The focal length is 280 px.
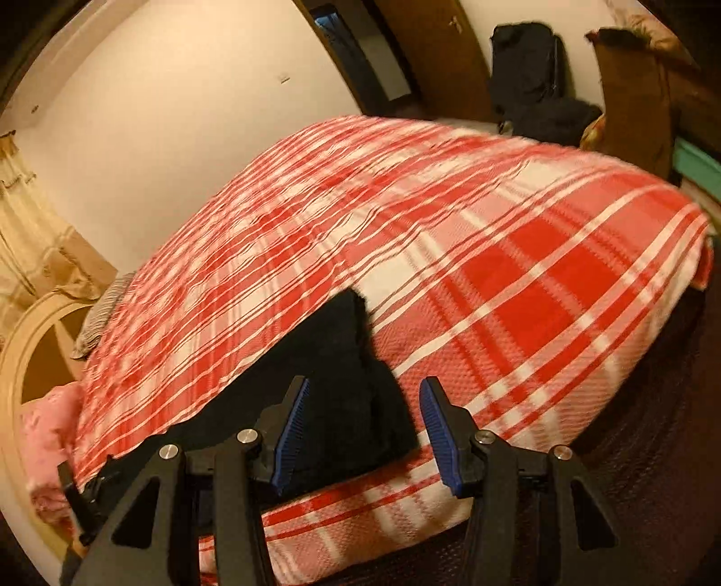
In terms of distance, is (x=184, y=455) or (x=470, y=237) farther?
(x=470, y=237)

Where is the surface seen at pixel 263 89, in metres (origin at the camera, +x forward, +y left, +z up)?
(1.609, 0.810, 1.798)

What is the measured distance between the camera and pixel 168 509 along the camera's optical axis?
0.134ft

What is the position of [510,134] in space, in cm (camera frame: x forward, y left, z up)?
(146.9, -104.5, 125.1)

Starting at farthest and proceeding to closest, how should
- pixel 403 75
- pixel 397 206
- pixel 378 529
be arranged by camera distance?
pixel 403 75 > pixel 397 206 > pixel 378 529

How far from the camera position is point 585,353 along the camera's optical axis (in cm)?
9.4

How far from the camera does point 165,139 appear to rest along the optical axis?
4.934 feet

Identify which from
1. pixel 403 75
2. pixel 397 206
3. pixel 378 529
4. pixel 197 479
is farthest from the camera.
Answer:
pixel 403 75

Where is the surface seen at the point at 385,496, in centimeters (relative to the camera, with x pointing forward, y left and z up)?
(11.0, -1.0, -8.7)

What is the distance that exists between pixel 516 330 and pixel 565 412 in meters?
0.048

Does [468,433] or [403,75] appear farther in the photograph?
[403,75]

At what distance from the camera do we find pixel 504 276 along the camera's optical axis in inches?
5.65

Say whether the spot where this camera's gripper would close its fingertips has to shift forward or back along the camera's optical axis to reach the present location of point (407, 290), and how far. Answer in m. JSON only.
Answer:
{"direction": "forward", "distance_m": 0.056}

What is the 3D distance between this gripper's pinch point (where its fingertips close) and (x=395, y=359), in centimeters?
3.1

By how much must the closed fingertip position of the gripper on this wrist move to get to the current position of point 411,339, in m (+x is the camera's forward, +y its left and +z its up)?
(0.027, -0.026, 0.020)

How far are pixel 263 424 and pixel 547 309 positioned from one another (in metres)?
0.135

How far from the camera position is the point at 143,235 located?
6.063 ft

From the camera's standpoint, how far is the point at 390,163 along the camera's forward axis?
1.473 feet

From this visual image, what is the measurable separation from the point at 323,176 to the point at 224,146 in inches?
74.94

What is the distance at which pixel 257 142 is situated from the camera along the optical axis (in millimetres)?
1876

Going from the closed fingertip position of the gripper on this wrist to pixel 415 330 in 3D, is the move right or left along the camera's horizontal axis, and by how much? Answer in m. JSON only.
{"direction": "right", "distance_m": 0.029}

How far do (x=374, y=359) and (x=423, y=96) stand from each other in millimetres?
3213

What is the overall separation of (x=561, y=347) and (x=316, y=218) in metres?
0.417

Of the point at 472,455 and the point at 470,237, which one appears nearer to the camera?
the point at 472,455

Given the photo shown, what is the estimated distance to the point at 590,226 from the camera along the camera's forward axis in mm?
123

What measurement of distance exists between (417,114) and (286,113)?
74.37 inches

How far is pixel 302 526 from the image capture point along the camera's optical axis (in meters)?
0.121
